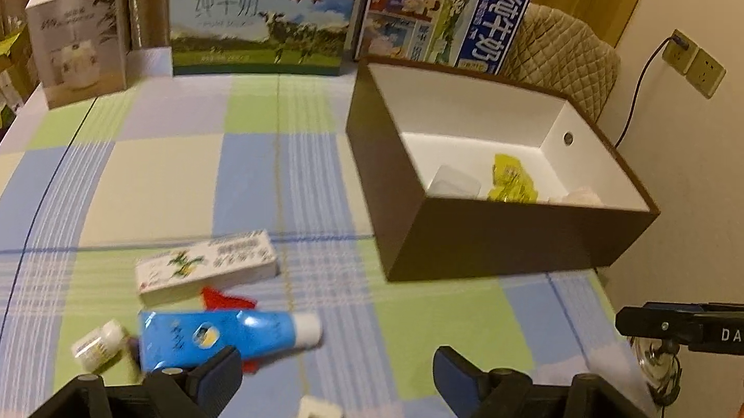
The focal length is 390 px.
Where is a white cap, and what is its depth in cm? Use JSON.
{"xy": [307, 324], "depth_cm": 30.2}
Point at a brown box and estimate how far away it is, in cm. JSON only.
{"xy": [417, 117], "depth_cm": 50.2}
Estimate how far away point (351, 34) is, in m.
0.627
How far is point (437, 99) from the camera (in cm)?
47.9
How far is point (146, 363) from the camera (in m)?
0.245
